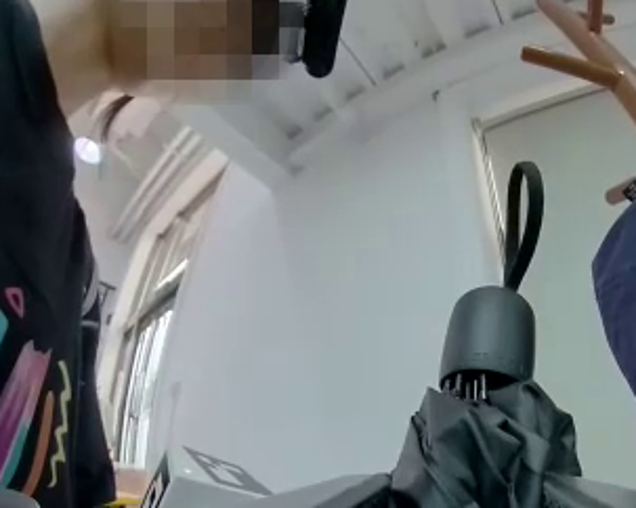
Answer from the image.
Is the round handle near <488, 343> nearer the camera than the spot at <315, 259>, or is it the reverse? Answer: The round handle near <488, 343> sits closer.
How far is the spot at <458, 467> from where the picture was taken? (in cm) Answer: It's about 7.6 centimetres away.
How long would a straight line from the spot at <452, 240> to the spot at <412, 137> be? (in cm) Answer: Roughly 67.2 centimetres.
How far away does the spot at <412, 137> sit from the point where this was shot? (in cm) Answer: Around 145.1 centimetres.
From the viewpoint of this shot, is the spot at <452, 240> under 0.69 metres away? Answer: No
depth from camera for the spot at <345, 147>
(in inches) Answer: Approximately 72.0 inches.
